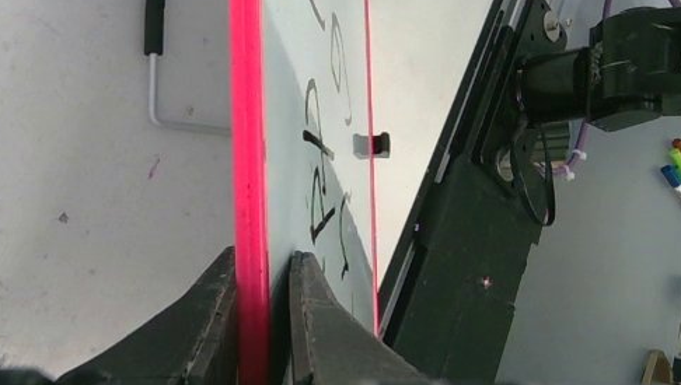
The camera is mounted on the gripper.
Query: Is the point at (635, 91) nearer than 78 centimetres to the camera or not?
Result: yes
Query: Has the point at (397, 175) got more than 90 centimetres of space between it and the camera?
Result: no
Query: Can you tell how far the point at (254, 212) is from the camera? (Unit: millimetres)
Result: Somewhere near 112 millimetres.
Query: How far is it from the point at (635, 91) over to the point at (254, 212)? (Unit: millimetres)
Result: About 430 millimetres.
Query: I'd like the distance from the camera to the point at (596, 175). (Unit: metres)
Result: The camera is 0.682 metres from the point at (596, 175).
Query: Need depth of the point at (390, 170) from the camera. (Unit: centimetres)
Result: Roughly 45.7 centimetres.
